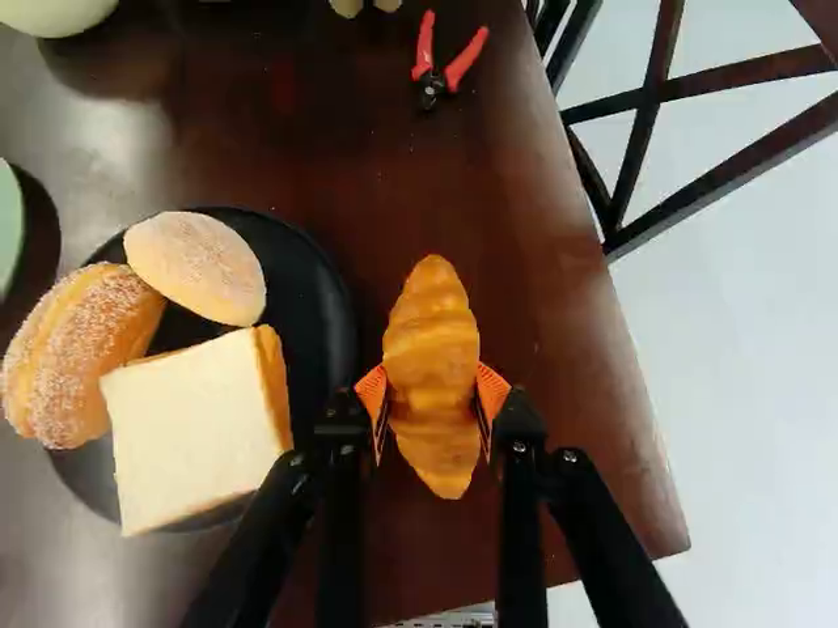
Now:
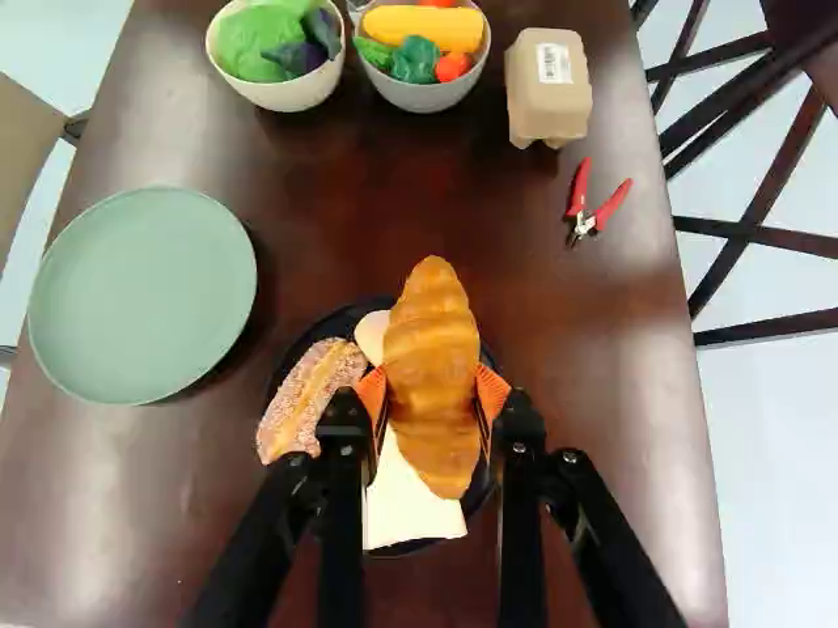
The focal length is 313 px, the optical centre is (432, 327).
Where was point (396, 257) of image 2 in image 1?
[202, 166]
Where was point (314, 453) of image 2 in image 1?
[65, 408]
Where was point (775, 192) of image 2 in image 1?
[671, 37]
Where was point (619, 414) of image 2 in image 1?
[506, 300]
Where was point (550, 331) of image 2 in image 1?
[406, 218]
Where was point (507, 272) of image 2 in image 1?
[345, 159]
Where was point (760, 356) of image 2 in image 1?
[720, 268]
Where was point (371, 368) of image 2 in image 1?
[149, 292]
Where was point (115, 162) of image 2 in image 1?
out of view
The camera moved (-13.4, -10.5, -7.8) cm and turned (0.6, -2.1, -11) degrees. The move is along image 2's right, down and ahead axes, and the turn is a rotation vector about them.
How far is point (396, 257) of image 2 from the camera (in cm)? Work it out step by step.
Same point in image 1: (202, 166)
Lens distortion: small
Corrected for the turn = (202, 166) rotated by (-0.6, 2.1, 11) degrees = (254, 135)
Disparity in x = 254 - 396 = -142 px
Pixels from centre = 254 - 432 = -178 px
Depth = (focal length · move right - pixels from centre · move ahead) / disparity = (313 · (-13.4) - (-178) · (-7.8)) / (-142) = (-4194.2 - 1388.4) / (-142) = -5582.6 / (-142) = 39.3 cm
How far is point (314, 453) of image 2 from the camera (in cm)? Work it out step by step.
Same point in image 1: (65, 408)
Lens distortion: too large to triangulate
Depth ≈ 28.3 cm
